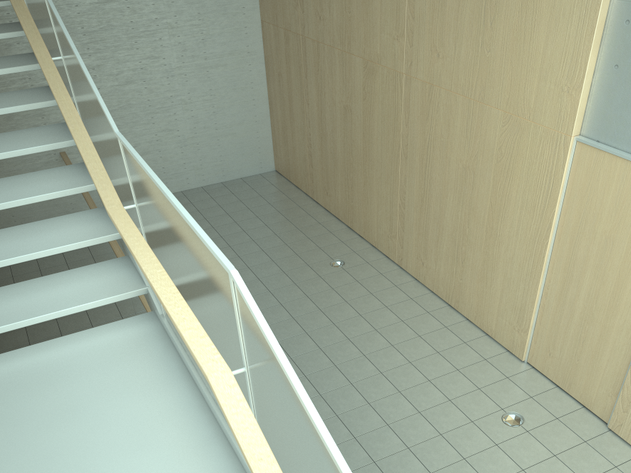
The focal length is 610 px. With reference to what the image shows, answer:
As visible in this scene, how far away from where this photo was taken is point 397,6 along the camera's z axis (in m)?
6.49

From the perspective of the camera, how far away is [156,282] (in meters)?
2.45

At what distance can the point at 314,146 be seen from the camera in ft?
29.1

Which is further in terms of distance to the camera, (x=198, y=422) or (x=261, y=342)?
(x=198, y=422)

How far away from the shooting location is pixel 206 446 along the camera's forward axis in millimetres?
2665

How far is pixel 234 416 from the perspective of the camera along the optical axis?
1.79 metres

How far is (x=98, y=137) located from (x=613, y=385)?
410 centimetres

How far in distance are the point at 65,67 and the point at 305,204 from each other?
5.14m

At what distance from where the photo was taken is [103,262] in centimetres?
406

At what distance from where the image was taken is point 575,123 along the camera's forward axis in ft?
15.4

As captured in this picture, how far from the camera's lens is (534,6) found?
16.2 feet

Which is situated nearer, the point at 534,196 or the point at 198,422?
the point at 198,422

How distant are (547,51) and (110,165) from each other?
317cm

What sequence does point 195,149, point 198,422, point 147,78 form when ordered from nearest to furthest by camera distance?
point 198,422
point 147,78
point 195,149

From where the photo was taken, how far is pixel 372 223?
7.80 m

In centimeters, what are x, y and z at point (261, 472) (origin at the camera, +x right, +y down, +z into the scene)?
(-16, 66, 165)

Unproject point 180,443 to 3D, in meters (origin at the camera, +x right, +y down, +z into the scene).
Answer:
(-0.64, 0.94, 2.70)

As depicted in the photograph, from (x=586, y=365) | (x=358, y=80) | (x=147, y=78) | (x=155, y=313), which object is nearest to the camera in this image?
(x=155, y=313)

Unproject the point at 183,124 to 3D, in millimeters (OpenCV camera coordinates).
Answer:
(-1881, -1516, 9551)

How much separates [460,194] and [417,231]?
916 mm

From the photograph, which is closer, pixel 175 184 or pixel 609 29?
pixel 609 29

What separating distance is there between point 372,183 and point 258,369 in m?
5.84

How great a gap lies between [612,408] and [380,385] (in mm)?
1958
